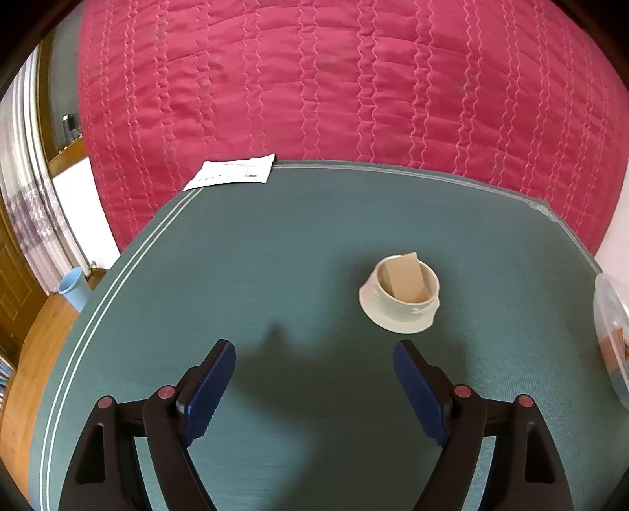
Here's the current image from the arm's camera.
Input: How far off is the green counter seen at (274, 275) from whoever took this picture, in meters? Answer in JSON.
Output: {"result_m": 0.206}
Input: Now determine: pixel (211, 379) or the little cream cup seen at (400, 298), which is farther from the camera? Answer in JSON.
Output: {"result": "little cream cup seen at (400, 298)"}
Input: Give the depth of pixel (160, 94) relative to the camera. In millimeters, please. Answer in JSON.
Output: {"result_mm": 315}
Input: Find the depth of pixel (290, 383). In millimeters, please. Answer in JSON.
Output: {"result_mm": 138}
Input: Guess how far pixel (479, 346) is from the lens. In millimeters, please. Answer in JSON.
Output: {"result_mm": 149}
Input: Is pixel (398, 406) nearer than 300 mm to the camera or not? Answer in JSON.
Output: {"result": true}
